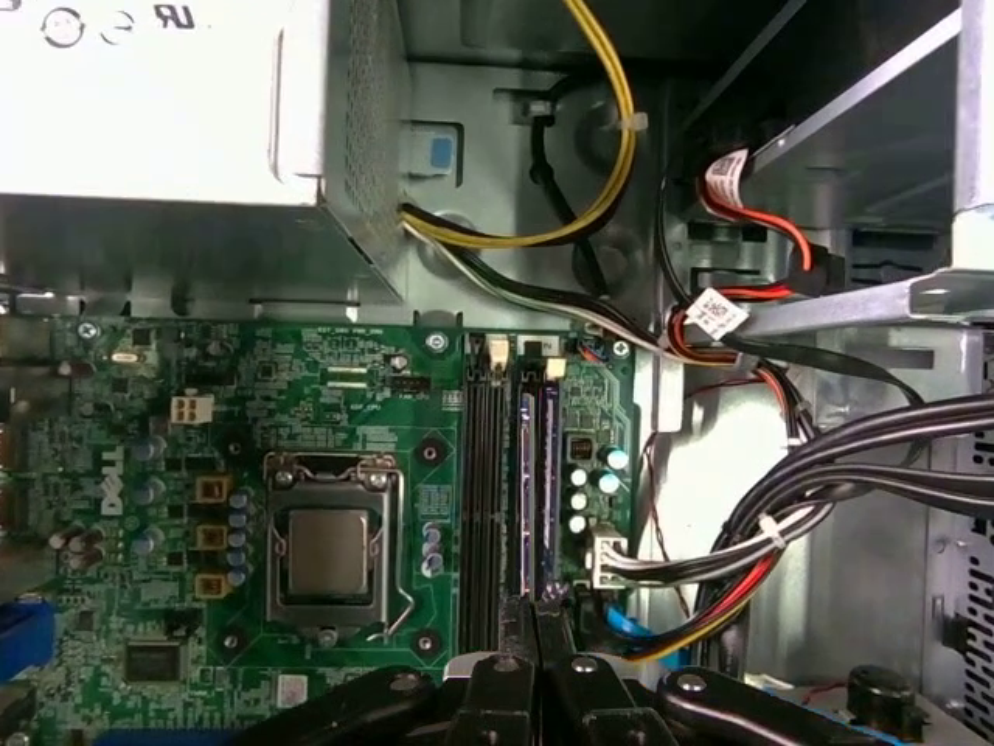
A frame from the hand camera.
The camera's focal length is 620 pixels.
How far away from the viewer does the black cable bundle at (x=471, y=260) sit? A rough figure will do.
23 cm
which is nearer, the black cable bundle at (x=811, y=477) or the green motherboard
The black cable bundle
